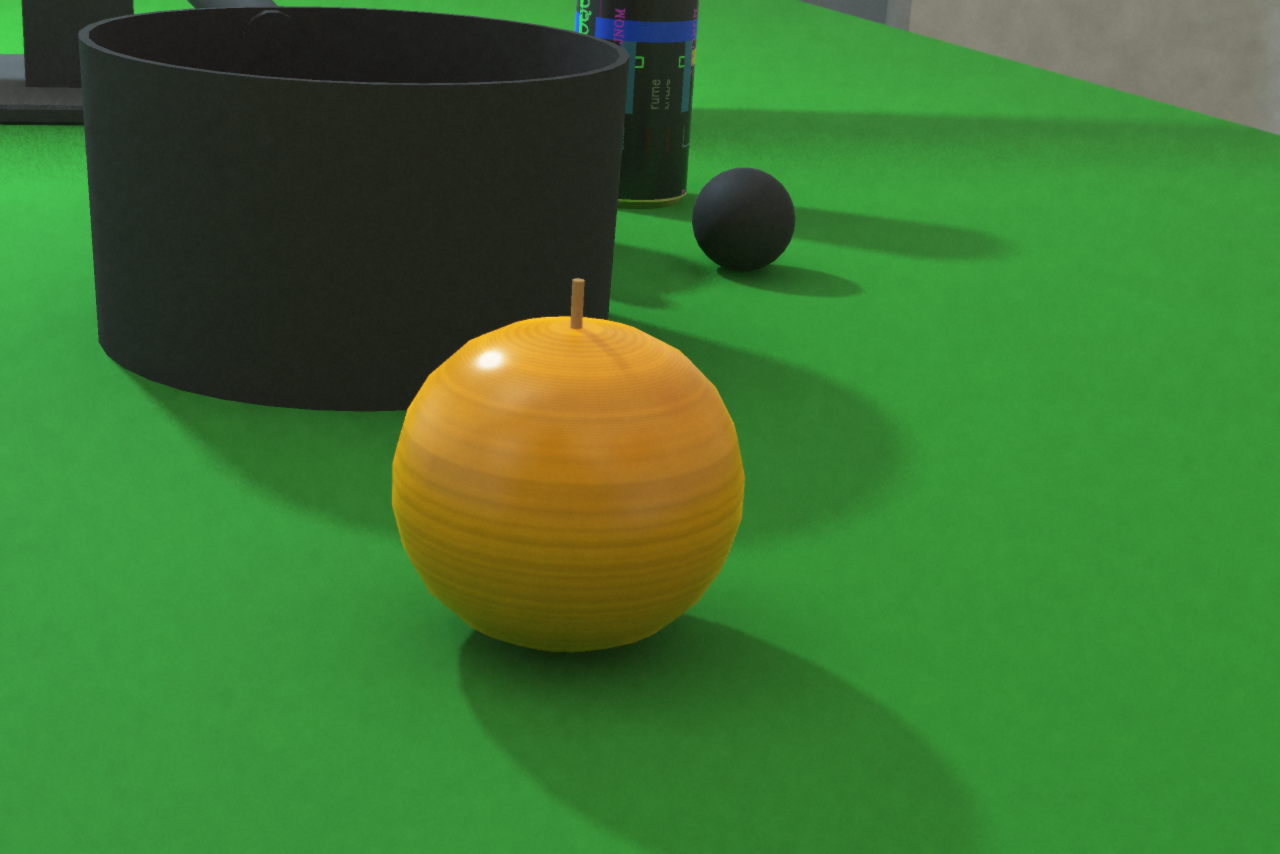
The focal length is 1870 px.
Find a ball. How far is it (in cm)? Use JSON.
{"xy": [743, 219], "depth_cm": 70.2}
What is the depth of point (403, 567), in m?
0.44
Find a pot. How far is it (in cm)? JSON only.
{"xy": [340, 192], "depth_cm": 51.9}
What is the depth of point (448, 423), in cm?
37.4
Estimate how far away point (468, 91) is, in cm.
51.9
